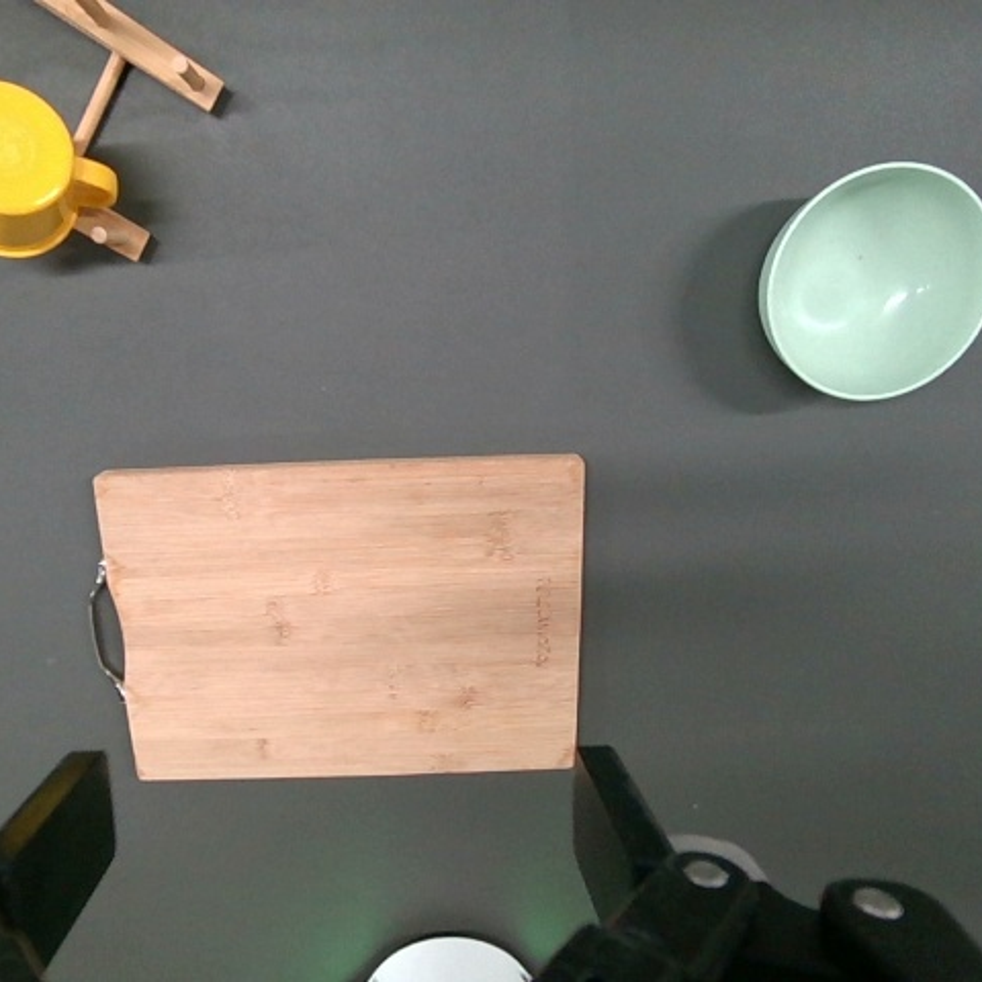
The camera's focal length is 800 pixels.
From the hand camera, give the yellow cup's vertical offset from the gripper centerline. Give it in m. Round it. -> up: 0.20 m
Along the approach axis only, how far from the fingertips to the yellow cup, in m? Round it. -> 0.25 m
At what distance from the camera does the wooden cutting board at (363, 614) appear, in m? Round it. -> 0.56 m
The yellow cup is to the right of the end effector, true? Reply YES or NO. -> NO
